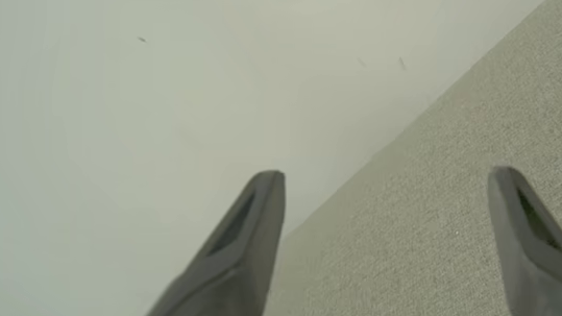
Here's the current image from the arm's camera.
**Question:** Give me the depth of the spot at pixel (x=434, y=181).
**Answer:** The camera sees the spot at pixel (x=434, y=181) at a depth of 344 millimetres.

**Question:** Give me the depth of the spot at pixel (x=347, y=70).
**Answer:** The camera sees the spot at pixel (x=347, y=70) at a depth of 624 millimetres.

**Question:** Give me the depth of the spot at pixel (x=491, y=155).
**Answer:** The camera sees the spot at pixel (x=491, y=155) at a depth of 299 millimetres.

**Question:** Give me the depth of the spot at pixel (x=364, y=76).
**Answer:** The camera sees the spot at pixel (x=364, y=76) at a depth of 622 millimetres.

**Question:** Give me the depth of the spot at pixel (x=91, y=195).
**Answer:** The camera sees the spot at pixel (x=91, y=195) at a depth of 820 millimetres.

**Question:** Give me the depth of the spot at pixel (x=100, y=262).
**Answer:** The camera sees the spot at pixel (x=100, y=262) at a depth of 896 millimetres.

